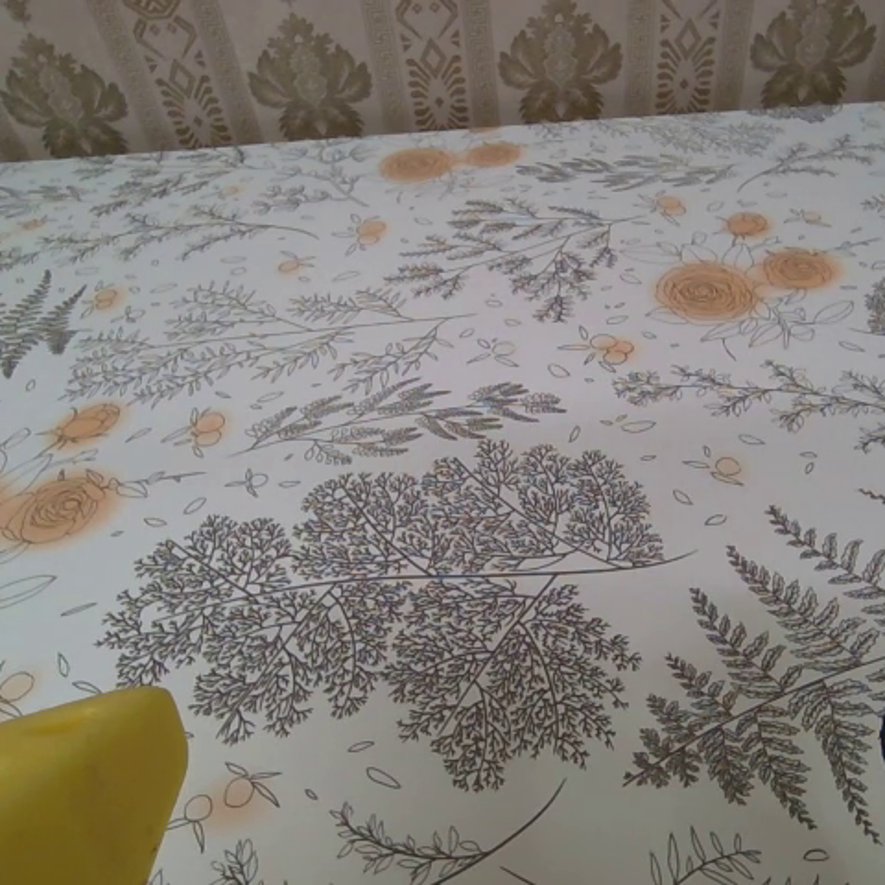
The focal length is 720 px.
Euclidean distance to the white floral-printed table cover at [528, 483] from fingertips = 13.4 cm
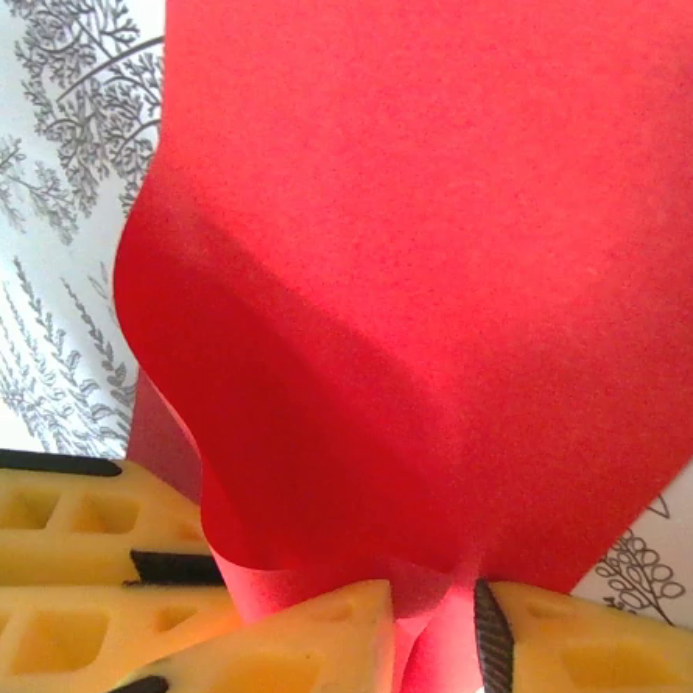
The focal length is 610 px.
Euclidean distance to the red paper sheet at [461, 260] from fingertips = 5.3 cm
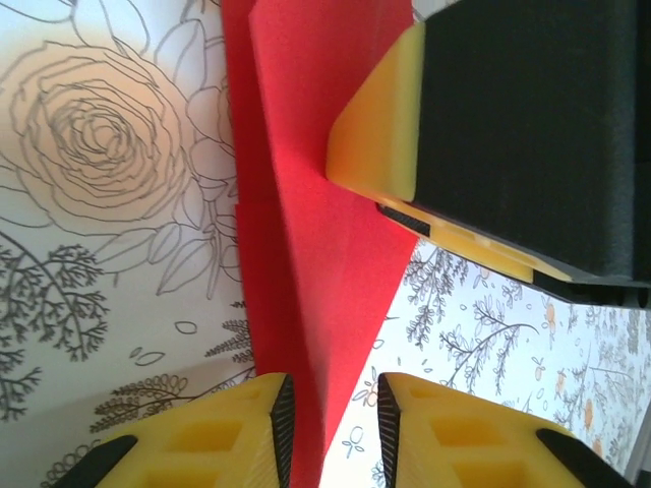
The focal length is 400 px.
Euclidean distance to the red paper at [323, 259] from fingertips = 3.8 cm
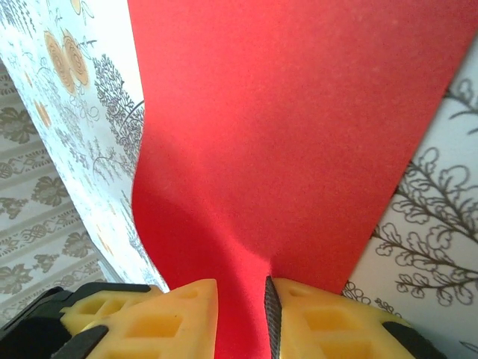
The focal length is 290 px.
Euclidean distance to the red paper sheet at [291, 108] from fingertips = 6.0 cm
